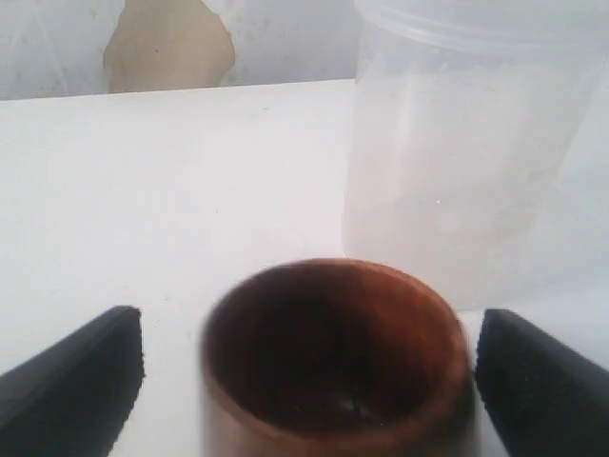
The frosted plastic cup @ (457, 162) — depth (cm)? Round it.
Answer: Approximately 19 centimetres.
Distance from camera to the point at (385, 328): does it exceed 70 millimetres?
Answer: Yes.
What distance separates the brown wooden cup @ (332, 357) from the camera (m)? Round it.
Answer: Approximately 0.16 metres.
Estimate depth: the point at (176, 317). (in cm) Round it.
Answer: Approximately 23 centimetres.
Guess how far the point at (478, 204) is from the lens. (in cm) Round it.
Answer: Approximately 21 centimetres.
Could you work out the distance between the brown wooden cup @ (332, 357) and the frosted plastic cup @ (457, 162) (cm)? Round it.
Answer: Approximately 9 centimetres.
